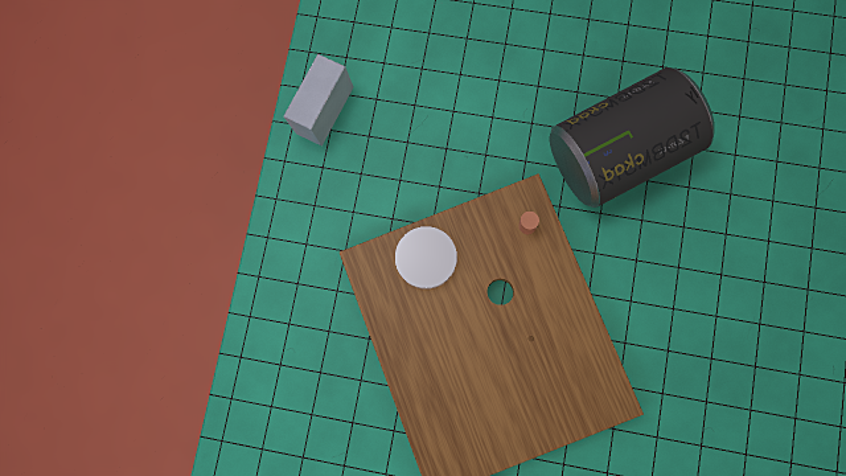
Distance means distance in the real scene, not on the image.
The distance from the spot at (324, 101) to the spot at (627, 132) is 9.6 in.
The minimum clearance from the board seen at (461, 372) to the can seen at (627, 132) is 0.7 in.
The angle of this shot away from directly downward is 11 deg.
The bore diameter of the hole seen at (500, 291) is 0.9 in.
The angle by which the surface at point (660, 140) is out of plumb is 59 deg.
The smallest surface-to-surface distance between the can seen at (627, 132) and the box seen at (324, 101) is 7.0 in.
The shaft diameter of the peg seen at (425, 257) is 2.0 in.
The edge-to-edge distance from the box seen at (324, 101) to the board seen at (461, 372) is 3.8 in.
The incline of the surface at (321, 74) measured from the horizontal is 0 deg.
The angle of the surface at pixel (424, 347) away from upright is 90 deg.
